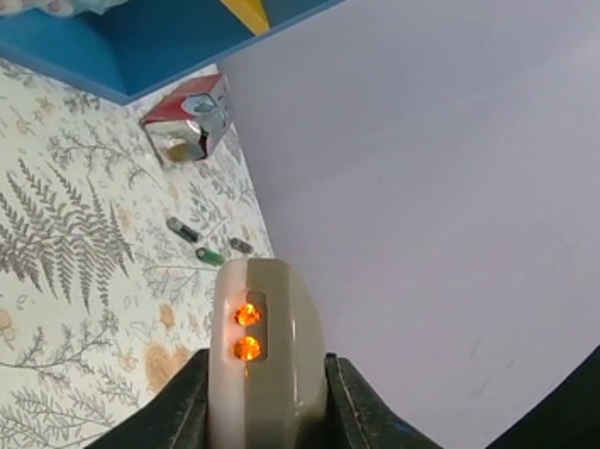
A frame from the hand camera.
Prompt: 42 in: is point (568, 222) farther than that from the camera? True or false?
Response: False.

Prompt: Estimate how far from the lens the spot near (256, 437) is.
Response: 4.1 in.

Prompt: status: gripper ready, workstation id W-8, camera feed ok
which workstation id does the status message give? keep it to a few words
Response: W-8

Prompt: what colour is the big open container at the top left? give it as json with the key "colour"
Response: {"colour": "blue"}

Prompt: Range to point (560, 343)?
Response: 30.5 in.

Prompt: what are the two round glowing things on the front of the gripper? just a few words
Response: two small lights

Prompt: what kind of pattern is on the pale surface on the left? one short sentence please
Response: it has a botanical print with ferns, thin branches and flowers.

